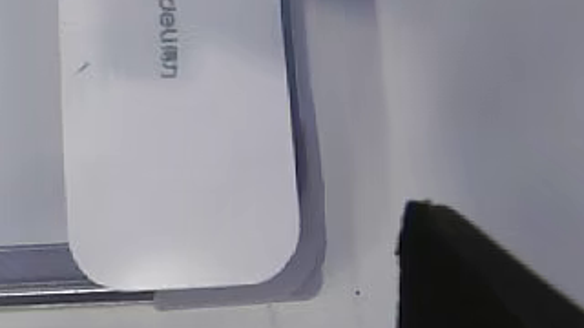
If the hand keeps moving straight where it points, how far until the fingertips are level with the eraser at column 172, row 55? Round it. Approx. 12 cm.
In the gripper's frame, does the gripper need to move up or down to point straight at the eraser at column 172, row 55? Down.
